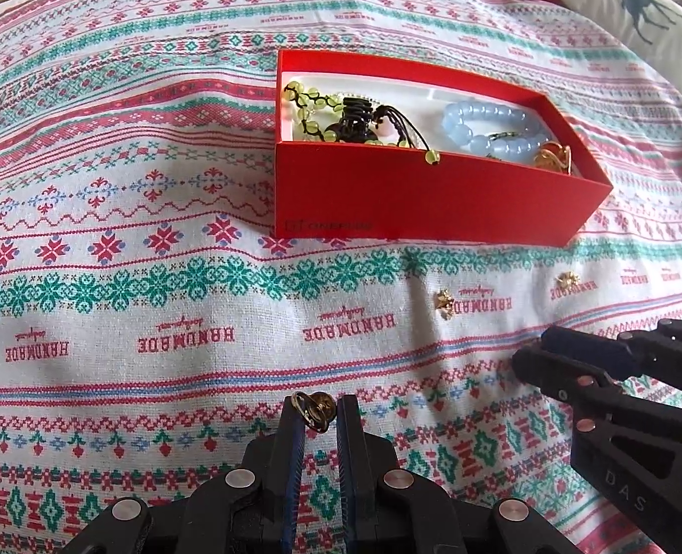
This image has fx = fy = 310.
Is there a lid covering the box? No, it's open.
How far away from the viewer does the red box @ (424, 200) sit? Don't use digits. Seventeen centimetres
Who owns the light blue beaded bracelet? I can't tell from the photo who it belongs to.
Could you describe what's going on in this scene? Black gripper jaws are holding a small ring-like piece of metal above a patterned cloth printed with the word "HANDMADE". Behind them is an open red box with beaded jewelry inside, and two small gold-colored pieces lie on the cloth. Another black gripper reaches in from the right.
